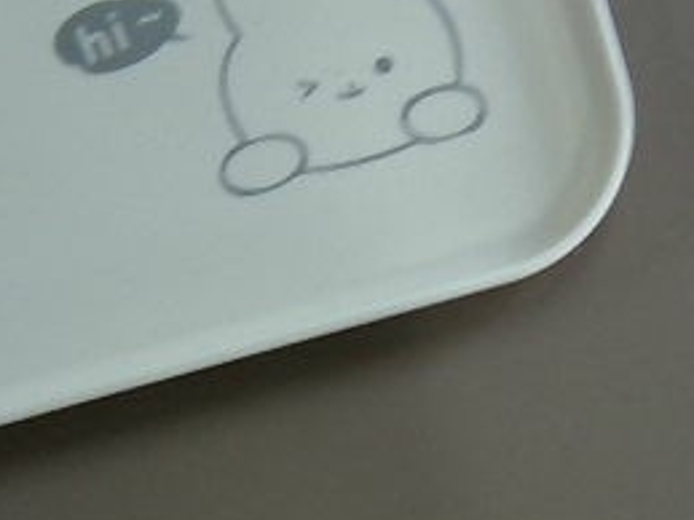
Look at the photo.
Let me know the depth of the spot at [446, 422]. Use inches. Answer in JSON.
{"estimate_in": 10.5}
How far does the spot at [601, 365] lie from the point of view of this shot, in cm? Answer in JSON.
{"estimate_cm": 26.6}
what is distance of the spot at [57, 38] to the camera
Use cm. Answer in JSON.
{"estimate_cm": 29.1}
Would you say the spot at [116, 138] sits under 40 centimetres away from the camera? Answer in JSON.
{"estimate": true}
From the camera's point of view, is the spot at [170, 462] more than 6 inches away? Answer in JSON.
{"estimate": true}
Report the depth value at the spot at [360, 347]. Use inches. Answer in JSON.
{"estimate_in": 10.7}
